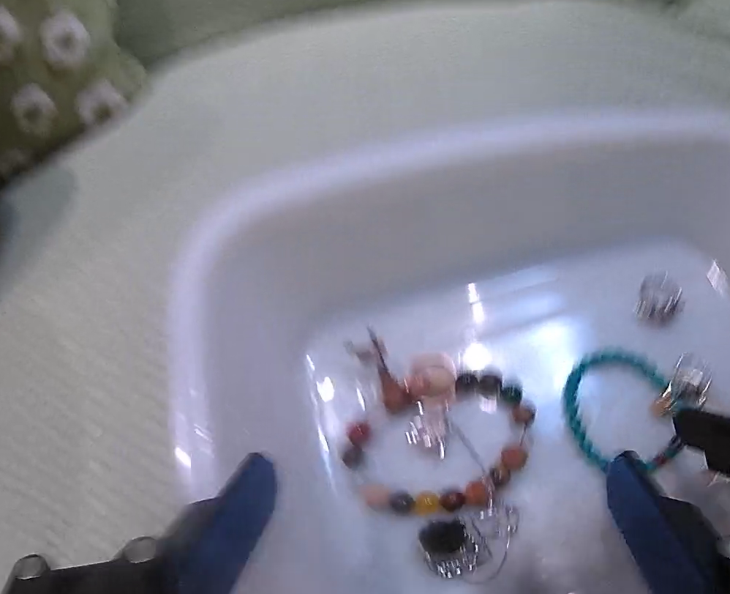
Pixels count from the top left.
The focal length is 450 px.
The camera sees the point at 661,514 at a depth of sixty-nine millimetres.
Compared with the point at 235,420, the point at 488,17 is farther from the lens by two hundred thirteen millimetres.
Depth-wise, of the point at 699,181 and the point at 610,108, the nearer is the point at 699,181.
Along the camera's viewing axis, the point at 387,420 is one hundred ninety-one millimetres out.
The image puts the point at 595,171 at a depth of one hundred seventy-eight millimetres.
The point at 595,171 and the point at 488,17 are two hundred seventy-nine millimetres apart.
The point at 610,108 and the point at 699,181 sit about one hundred twenty-one millimetres from each other.
